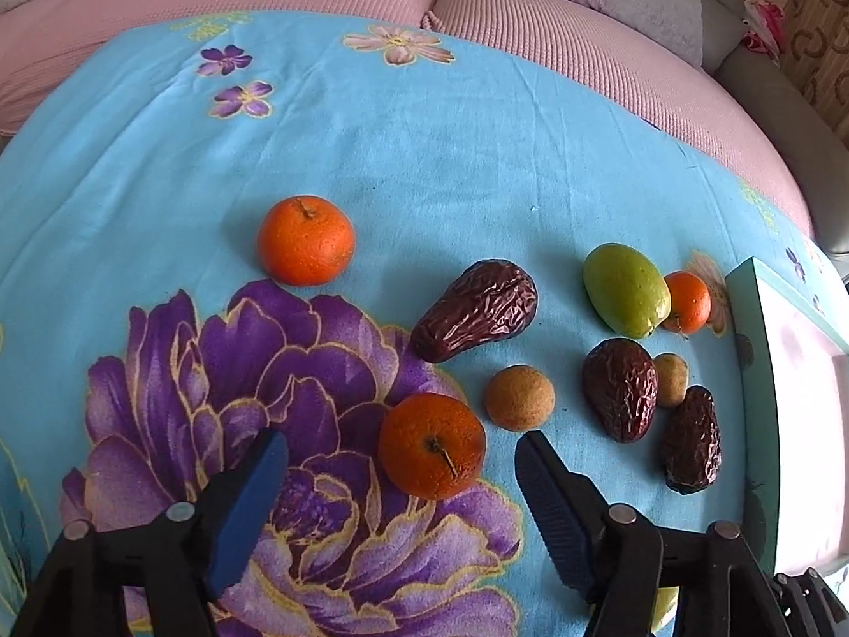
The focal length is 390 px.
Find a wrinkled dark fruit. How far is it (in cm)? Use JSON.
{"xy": [491, 304], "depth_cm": 14.5}
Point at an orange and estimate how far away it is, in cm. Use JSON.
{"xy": [431, 445], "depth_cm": 11.8}
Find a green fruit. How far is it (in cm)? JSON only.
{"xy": [626, 287], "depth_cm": 16.2}
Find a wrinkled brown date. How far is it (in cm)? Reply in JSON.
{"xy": [689, 445], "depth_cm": 13.4}
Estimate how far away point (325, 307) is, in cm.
15.7
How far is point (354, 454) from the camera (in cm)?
13.6
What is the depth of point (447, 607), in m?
0.116
